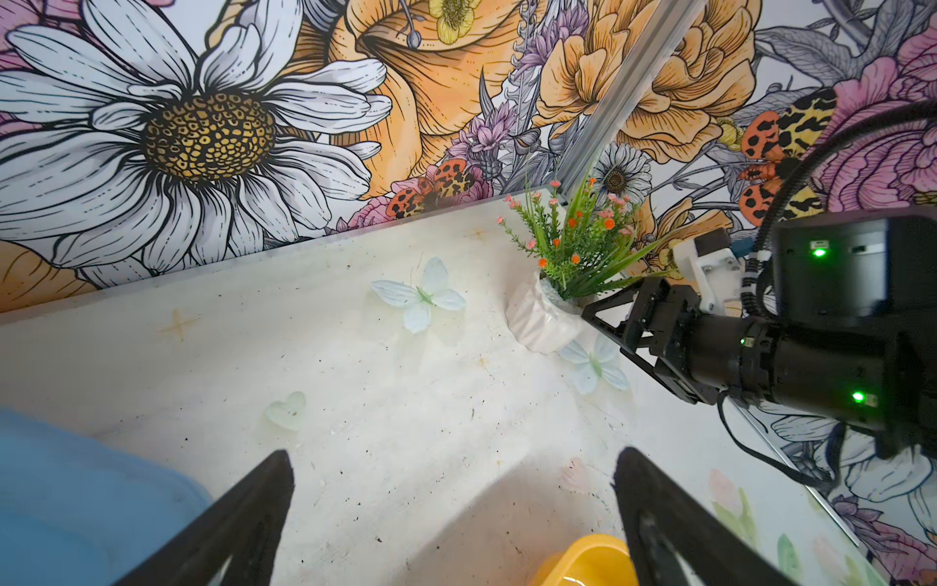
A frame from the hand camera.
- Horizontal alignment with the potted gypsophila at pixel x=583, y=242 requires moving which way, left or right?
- The answer is right.
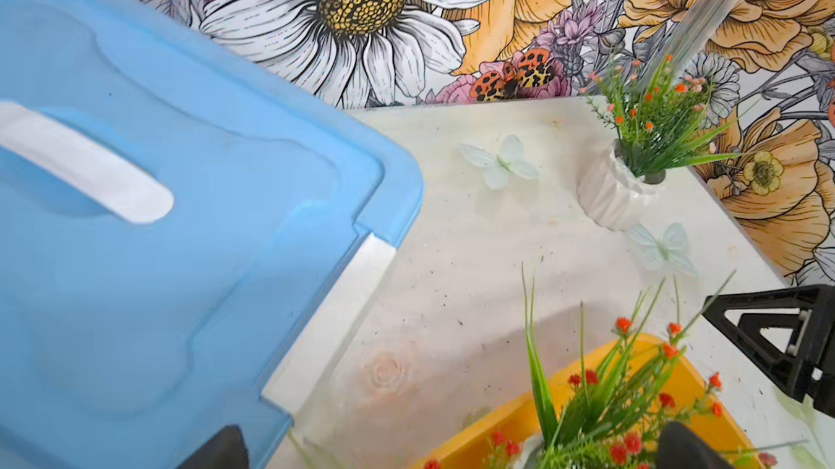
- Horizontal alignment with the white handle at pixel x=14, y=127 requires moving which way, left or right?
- The answer is left.
